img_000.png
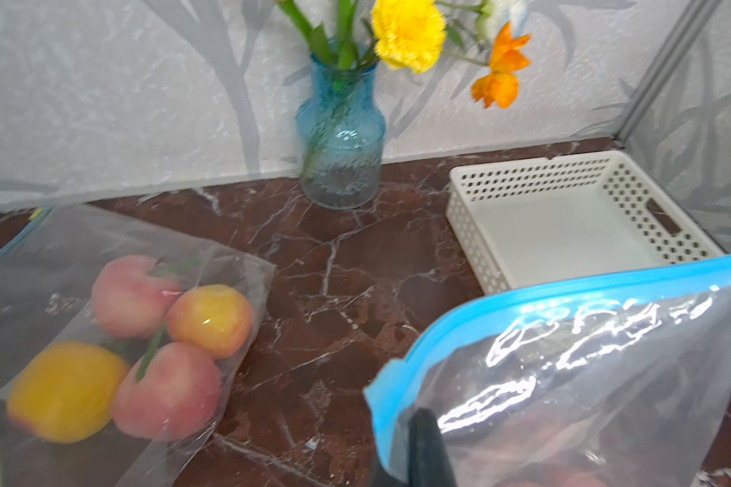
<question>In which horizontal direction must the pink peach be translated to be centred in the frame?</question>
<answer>Right.</answer>
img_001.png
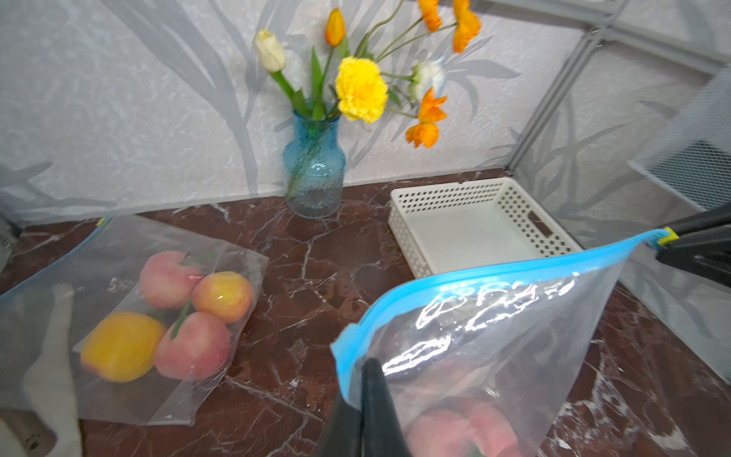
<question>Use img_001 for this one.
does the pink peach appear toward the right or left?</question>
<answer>Left.</answer>
